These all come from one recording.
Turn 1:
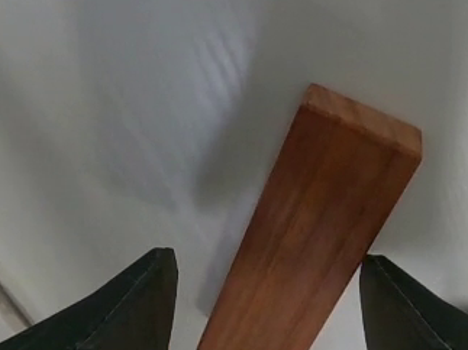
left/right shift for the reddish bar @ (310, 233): right 1.1 cm
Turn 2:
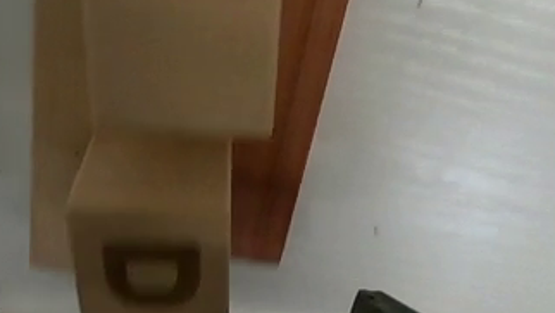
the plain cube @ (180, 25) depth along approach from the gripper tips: 0.6 cm
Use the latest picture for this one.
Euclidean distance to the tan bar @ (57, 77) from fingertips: 5.4 cm
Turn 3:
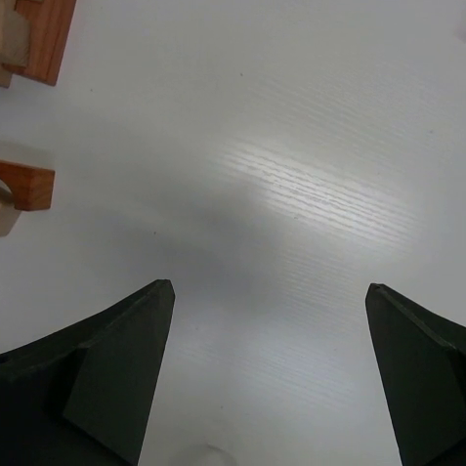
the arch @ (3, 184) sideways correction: left 19.1 cm
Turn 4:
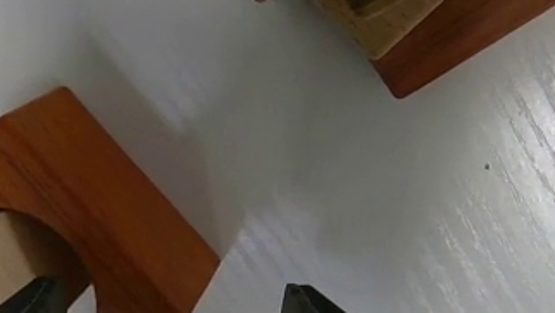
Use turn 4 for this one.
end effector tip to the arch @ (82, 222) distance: 2.6 cm
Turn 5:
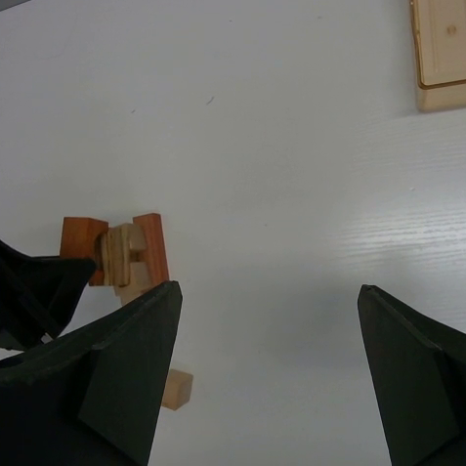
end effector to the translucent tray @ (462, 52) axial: 28.7 cm
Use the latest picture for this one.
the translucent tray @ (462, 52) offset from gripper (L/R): right 18.6 cm
